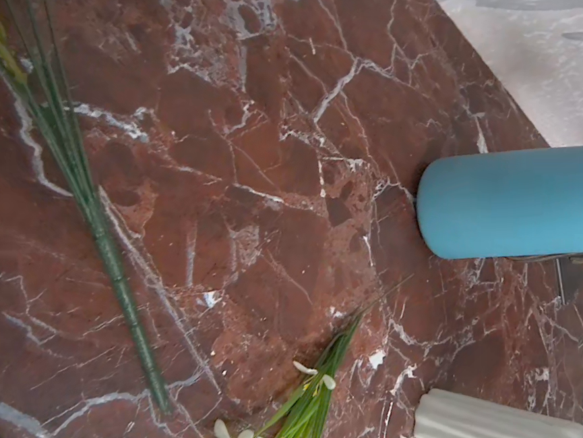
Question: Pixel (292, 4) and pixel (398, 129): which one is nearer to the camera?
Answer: Pixel (292, 4) is closer.

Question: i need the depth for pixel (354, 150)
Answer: 39.7 centimetres, roughly.

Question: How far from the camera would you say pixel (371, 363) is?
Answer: I'd say 39.9 centimetres.

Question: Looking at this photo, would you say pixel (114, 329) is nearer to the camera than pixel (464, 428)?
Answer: Yes

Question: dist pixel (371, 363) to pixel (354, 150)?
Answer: It's about 17.8 centimetres.

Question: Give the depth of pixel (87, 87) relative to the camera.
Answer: Approximately 26.8 centimetres.

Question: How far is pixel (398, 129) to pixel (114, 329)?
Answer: Straight line: 29.8 centimetres.

